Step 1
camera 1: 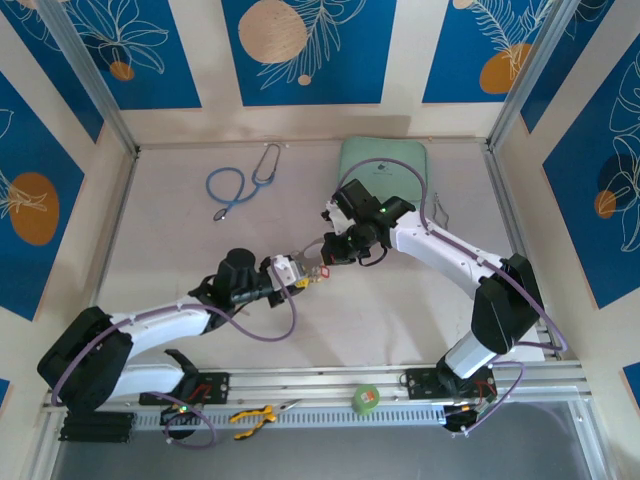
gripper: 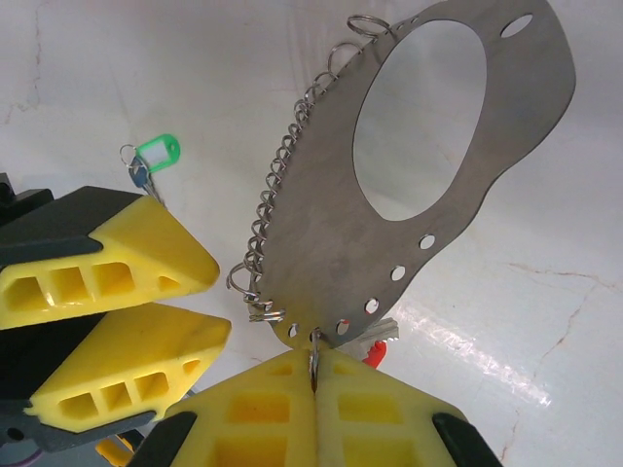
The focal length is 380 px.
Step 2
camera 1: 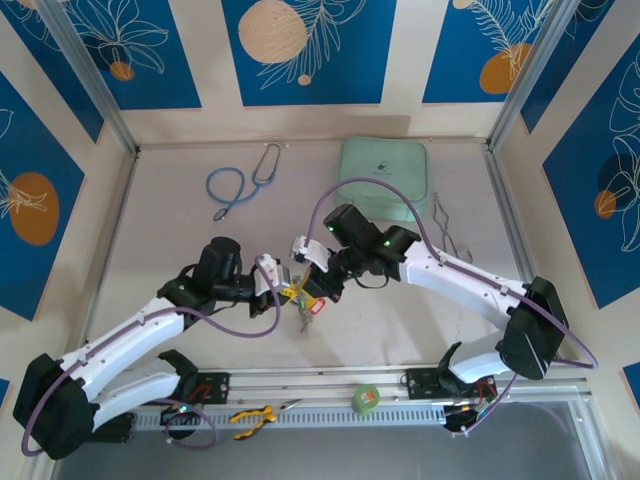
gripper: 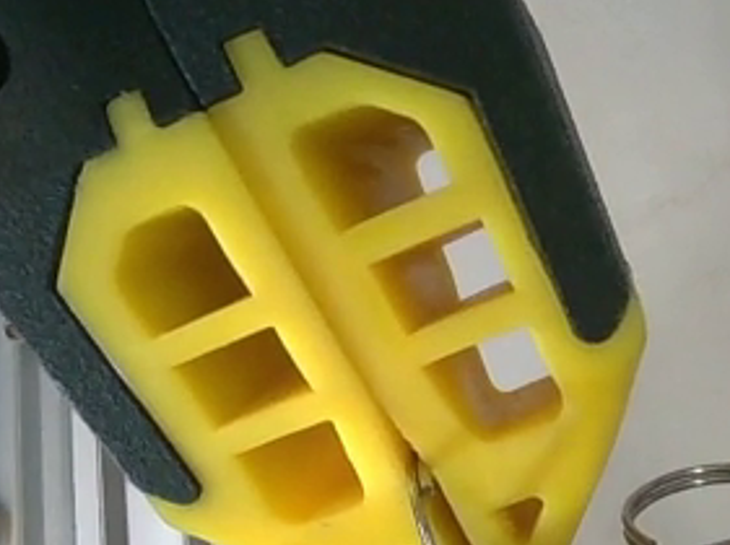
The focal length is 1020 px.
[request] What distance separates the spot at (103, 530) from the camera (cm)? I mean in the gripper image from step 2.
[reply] 32.4 cm
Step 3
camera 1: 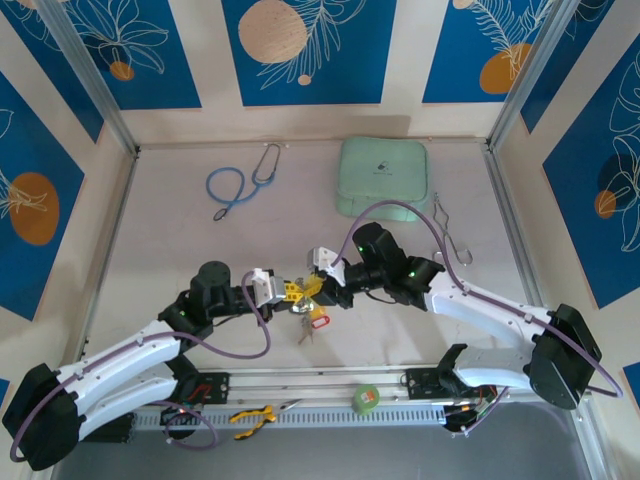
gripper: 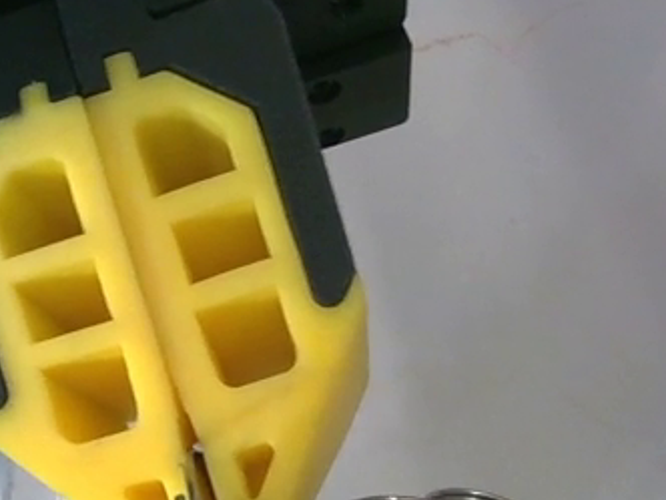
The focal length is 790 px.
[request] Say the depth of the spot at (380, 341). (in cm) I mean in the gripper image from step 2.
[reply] 9.2 cm
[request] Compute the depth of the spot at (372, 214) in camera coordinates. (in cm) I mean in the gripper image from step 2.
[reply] 9.2 cm
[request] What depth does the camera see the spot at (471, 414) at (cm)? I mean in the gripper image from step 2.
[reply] 9.7 cm
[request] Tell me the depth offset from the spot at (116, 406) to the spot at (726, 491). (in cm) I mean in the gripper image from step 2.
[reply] 15.7 cm
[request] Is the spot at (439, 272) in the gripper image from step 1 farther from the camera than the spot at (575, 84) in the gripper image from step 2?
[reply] no
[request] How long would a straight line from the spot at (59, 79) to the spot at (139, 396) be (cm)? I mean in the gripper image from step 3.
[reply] 4.1 cm
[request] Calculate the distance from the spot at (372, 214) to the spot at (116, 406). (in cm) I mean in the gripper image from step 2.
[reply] 3.0 cm
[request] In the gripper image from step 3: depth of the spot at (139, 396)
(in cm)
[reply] 9.0 cm
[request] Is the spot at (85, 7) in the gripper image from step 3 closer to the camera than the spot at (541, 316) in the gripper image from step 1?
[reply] yes
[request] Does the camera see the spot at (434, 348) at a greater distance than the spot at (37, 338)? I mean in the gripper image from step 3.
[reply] yes
